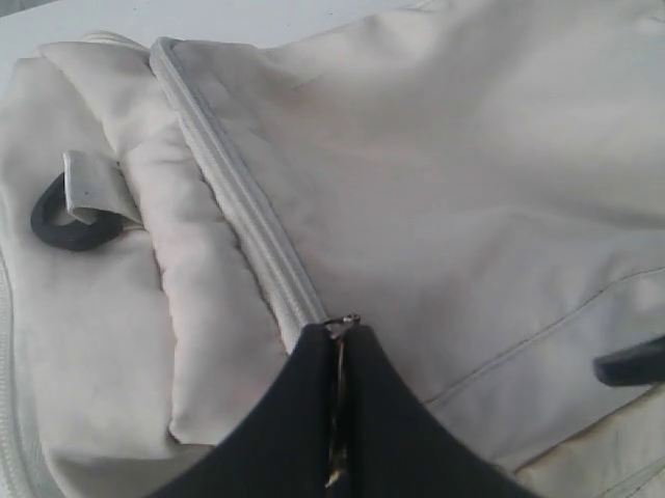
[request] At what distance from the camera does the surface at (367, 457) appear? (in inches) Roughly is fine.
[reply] 3
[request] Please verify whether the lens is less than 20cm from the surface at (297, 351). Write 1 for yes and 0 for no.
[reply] 1
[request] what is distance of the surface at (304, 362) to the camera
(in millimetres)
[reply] 96
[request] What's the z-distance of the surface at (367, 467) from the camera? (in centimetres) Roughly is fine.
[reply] 7
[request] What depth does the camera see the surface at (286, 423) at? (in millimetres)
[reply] 77
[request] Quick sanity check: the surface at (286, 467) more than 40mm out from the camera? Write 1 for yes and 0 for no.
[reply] 1
